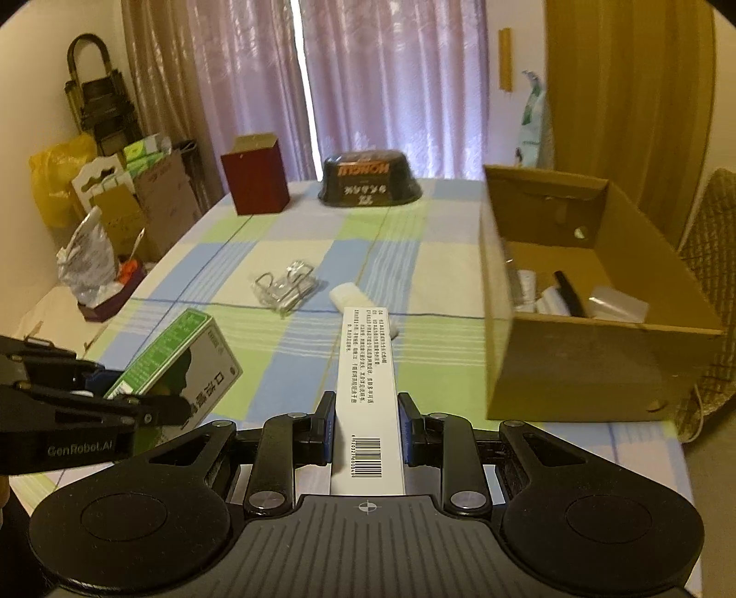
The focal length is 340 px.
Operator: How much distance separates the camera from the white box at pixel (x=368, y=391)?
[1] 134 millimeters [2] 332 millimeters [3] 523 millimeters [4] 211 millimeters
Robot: [1] 134 millimeters
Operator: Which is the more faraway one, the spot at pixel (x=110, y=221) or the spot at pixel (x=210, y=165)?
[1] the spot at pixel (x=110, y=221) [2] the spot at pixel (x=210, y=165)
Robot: [2] the spot at pixel (x=210, y=165)
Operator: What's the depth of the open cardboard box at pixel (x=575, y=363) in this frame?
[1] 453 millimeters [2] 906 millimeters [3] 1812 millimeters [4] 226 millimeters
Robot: [4] 226 millimeters
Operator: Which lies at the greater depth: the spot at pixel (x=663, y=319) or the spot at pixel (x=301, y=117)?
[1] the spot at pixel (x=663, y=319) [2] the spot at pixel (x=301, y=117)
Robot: [2] the spot at pixel (x=301, y=117)
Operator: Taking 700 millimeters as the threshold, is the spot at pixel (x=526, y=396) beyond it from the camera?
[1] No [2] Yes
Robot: [1] No
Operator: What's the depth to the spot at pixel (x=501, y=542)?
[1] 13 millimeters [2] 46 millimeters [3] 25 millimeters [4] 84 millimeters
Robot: [2] 46 millimeters
